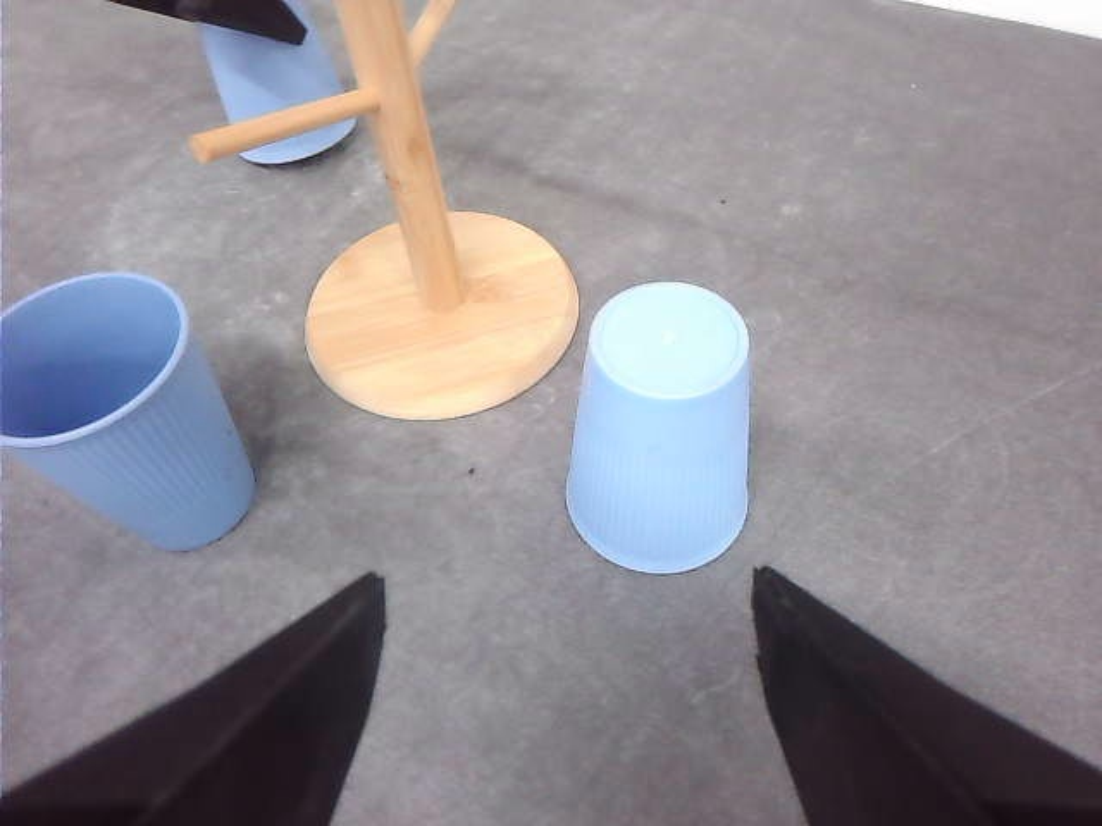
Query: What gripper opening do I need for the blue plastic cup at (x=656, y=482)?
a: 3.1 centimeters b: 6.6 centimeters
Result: b: 6.6 centimeters
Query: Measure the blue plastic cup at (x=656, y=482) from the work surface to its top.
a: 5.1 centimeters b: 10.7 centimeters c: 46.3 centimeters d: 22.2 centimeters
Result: b: 10.7 centimeters
